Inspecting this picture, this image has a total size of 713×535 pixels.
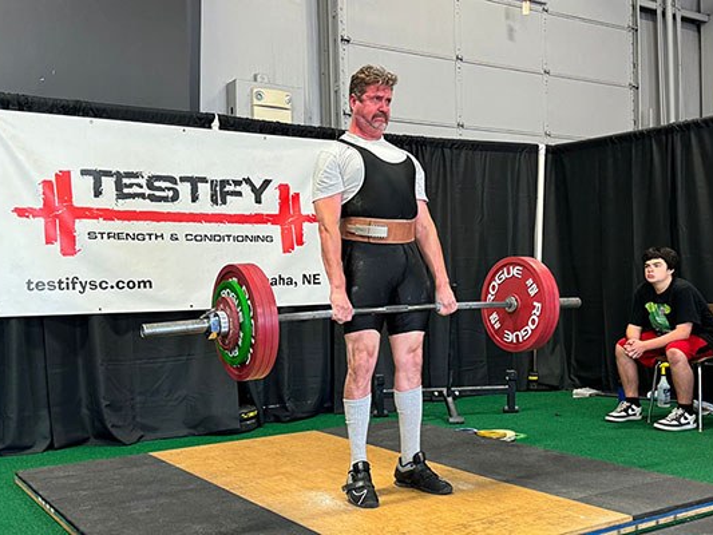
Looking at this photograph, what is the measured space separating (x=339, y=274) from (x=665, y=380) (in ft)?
9.55

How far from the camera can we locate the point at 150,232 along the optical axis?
13.9 feet

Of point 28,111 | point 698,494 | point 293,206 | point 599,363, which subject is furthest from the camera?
point 599,363

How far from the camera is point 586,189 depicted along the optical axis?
575cm

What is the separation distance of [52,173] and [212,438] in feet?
5.38

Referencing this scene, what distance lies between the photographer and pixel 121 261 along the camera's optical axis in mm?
4168

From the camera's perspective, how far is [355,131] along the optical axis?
2838 millimetres

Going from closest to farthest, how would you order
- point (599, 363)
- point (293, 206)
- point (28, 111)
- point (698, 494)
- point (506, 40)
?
point (698, 494)
point (28, 111)
point (293, 206)
point (599, 363)
point (506, 40)

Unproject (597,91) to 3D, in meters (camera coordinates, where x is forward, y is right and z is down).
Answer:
(7.20, 2.19, -1.60)

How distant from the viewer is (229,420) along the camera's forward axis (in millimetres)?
4500

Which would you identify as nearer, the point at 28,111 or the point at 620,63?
the point at 28,111

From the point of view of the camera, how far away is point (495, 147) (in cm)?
576

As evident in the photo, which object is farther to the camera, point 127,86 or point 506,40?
point 506,40

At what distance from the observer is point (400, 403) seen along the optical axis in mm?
2841

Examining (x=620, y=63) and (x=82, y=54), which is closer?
(x=82, y=54)

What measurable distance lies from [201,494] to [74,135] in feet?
6.95

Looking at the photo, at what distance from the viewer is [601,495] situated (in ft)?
8.88

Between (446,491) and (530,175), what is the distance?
360 cm

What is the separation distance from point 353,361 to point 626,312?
10.8 feet

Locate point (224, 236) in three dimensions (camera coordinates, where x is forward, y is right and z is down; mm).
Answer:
(4458, -744, -177)

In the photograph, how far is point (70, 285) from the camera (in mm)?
4044

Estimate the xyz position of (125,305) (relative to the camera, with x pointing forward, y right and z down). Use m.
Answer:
(4.17, -1.22, 0.20)

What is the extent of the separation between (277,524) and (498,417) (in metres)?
2.47
